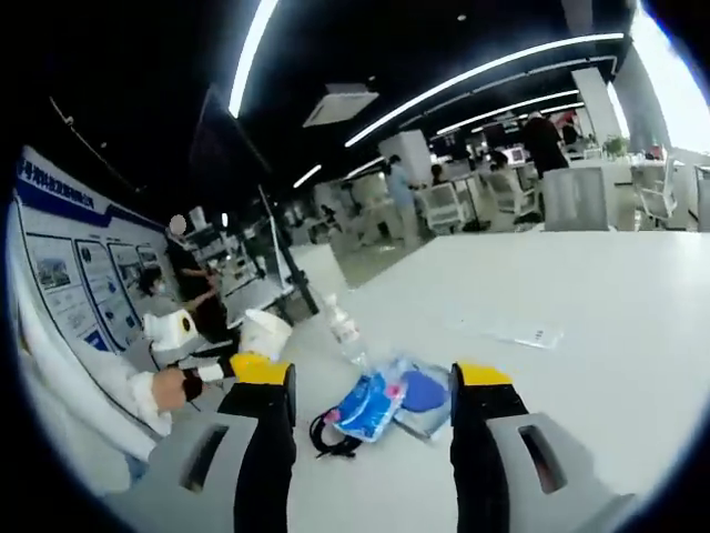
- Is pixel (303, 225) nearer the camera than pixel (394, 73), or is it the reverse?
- pixel (394, 73)
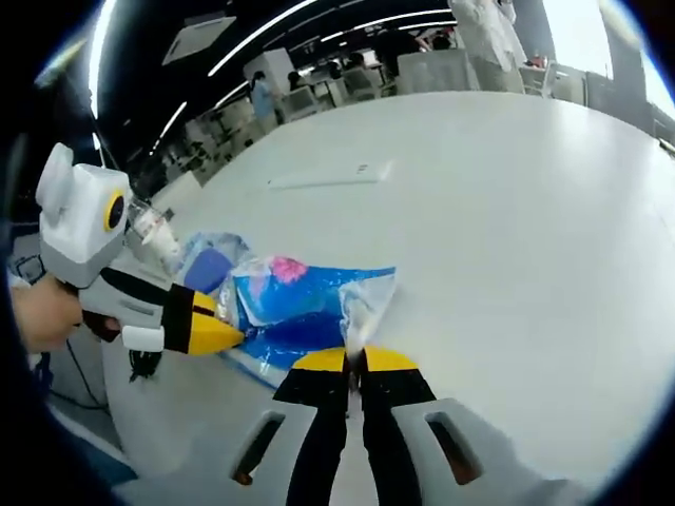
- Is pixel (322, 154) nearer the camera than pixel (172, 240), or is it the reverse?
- pixel (172, 240)
